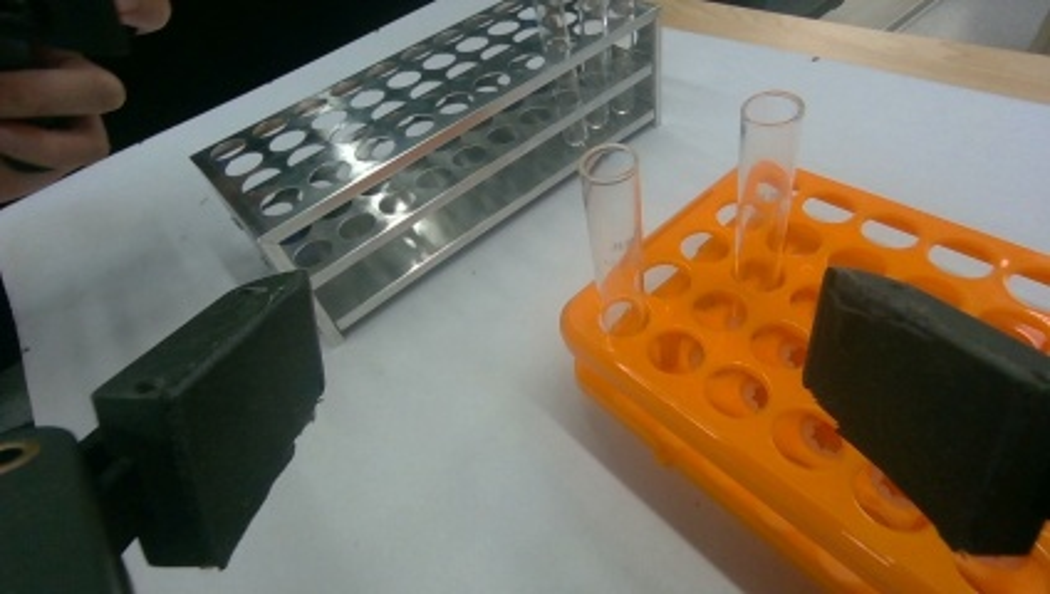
How wide does the test tube at (773, 110) measure, in mm? Reply in plain English.

In reality, the test tube at (773, 110) is 14 millimetres wide.

Could you figure out which of the orange rack at (694, 377) and the metal rack at (387, 167) is farther away? Reply in plain English.

Of the two, the orange rack at (694, 377) and the metal rack at (387, 167), the farther is the metal rack.

